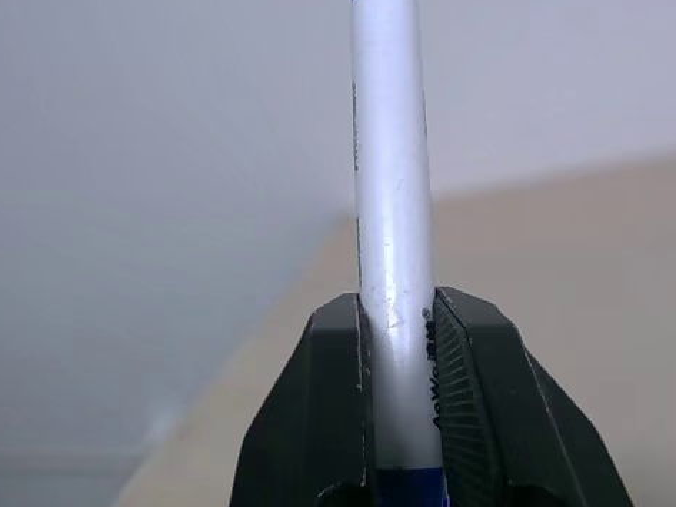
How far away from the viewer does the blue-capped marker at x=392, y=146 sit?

10.2 cm

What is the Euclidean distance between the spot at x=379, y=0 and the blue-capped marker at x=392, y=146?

2.9 cm

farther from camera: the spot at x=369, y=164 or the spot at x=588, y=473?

the spot at x=369, y=164

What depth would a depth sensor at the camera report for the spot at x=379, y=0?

10.7 cm

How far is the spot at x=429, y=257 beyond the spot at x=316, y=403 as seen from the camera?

3.1 cm

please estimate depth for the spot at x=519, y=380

6.8 cm

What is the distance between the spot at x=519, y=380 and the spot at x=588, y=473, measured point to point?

1.3 cm

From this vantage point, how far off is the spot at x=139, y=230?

80.2 cm

